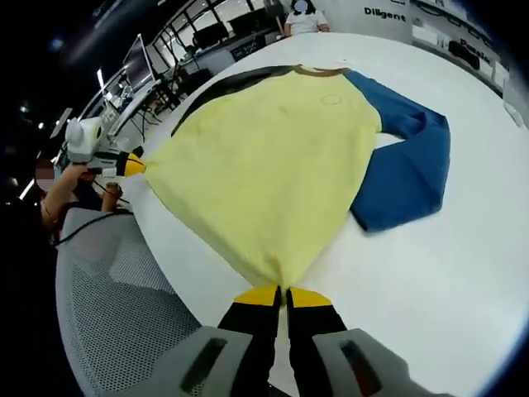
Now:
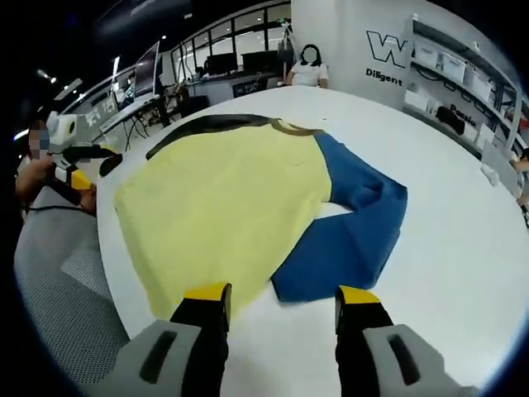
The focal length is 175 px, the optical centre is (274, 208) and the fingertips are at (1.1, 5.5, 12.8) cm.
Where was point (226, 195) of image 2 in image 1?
[277, 144]
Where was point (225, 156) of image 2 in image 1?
[259, 109]
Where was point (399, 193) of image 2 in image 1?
[440, 122]
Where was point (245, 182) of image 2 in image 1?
[292, 128]
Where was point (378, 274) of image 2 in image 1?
[442, 195]
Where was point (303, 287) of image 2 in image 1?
[384, 213]
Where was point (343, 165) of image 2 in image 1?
[382, 97]
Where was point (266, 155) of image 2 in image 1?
[302, 99]
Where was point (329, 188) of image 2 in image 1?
[378, 119]
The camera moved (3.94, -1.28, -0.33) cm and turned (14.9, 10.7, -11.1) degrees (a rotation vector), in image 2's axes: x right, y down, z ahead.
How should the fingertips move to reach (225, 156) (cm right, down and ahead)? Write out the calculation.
In image 1: (259, 109)
Lens distortion: too large to triangulate
Estimated depth ≈ 29.9 cm
Right of the camera ≈ -9.0 cm
Down from the camera ≈ -9.3 cm
From the fingertips = (right, down, depth) - fingertips = (-9.0, -9.3, 29.9) - (1.1, 5.5, 12.8) = (-10.1, -14.8, 17.1) cm
Would the fingertips close on that exact spot? no
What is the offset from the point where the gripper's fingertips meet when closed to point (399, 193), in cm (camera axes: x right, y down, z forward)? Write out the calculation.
In image 1: (440, 122)
Lens distortion: too large to triangulate
Estimated depth ≈ 21.0 cm
Right of the camera ≈ 18.5 cm
Down from the camera ≈ -2.1 cm
From the fingertips = (right, down, depth) - fingertips = (18.5, -2.1, 21.0) - (1.1, 5.5, 12.8) = (17.4, -7.6, 8.2) cm
Would the fingertips close on that exact spot? no
